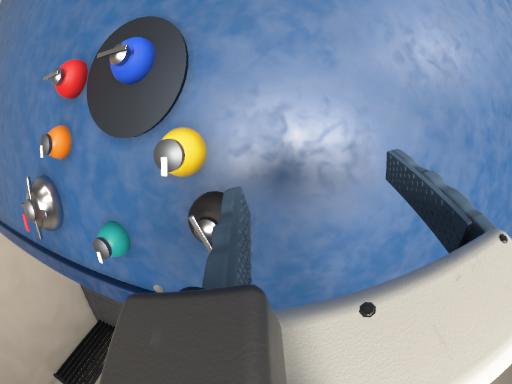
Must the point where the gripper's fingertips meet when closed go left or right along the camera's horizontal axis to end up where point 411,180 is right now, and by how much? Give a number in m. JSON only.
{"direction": "right", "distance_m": 0.092}

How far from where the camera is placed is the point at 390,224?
281mm

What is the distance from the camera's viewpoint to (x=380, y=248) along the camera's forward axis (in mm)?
293

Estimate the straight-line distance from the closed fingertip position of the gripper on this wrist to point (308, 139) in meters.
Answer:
0.163

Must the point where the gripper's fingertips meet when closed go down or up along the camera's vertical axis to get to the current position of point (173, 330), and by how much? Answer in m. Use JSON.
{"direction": "down", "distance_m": 0.019}

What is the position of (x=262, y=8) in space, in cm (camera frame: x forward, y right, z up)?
(21.9, 0.9, 25.1)

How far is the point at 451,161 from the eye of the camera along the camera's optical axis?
244mm

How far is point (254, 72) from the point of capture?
0.810 feet

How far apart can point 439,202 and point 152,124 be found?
317 mm

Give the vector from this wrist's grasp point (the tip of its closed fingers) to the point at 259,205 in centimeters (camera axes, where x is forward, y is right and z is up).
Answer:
(15.6, 1.1, -1.4)

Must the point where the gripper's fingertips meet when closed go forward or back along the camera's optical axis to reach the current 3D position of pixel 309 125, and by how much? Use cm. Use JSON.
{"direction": "forward", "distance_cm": 12.2}

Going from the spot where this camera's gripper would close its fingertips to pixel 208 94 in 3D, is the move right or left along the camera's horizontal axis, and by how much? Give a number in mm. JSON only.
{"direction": "left", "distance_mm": 57}

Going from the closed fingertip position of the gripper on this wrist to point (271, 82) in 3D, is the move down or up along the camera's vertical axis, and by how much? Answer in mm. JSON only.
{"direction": "up", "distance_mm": 144}

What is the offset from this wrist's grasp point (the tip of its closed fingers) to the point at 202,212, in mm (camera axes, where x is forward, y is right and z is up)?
(124, -60, -21)

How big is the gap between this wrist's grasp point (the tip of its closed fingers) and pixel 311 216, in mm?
177

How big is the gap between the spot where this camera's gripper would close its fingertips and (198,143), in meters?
0.157

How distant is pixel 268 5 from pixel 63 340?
2.951 metres

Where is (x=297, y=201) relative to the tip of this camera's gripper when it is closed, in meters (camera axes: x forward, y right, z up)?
(0.150, 0.062, -0.008)

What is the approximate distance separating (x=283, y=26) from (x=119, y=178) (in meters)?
0.337

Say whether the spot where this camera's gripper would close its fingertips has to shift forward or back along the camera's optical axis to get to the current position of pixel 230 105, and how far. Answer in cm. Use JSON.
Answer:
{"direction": "forward", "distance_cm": 12.5}
